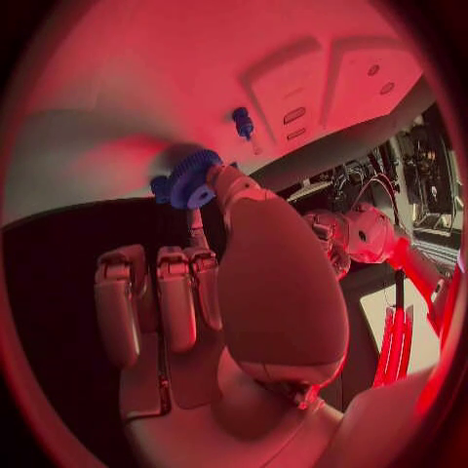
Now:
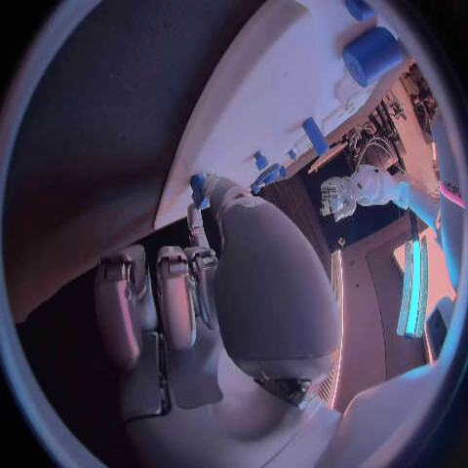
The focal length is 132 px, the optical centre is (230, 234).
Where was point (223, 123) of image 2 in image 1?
out of view
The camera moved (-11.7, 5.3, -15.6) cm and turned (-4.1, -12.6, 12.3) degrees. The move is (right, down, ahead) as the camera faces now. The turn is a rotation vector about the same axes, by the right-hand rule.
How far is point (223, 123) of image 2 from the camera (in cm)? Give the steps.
Match in image 1: out of view, so can't triangulate
Estimated depth ≈ 6.7 cm
